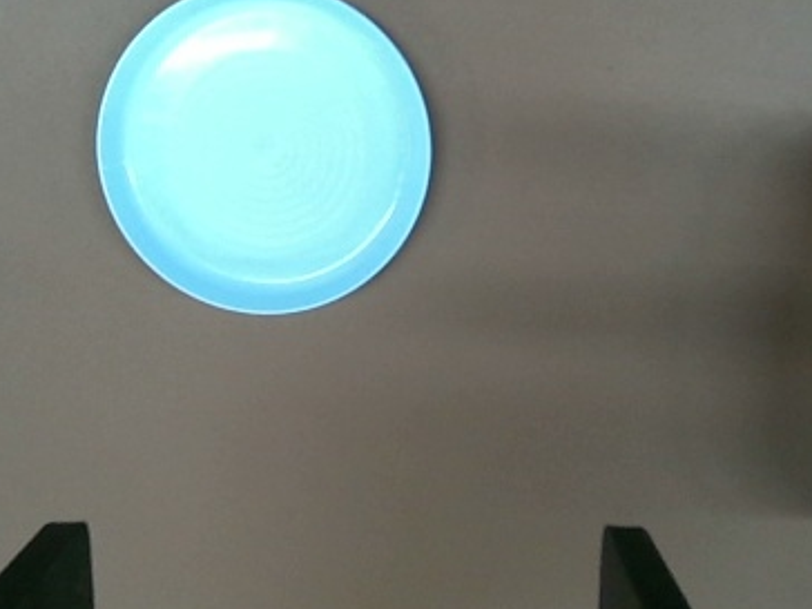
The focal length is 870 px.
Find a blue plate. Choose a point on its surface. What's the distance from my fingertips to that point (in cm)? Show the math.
Where the fingertips would meet: at (345, 575), depth ≈ 16.4 cm
Blue plate: at (262, 137), depth ≈ 49.2 cm
Ahead = object depth - fingertip depth = 49.2 - 16.4 = 32.8 cm
Right of the fingertips ≈ -6.8 cm
Down from the fingertips ≈ -12.5 cm
Total distance = √(ahead² + right² + down²) = √(32.8² + (-6.8)² + (-12.5)²) = 35.8 cm
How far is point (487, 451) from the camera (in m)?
0.54
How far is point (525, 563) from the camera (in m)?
0.56
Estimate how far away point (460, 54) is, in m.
0.49
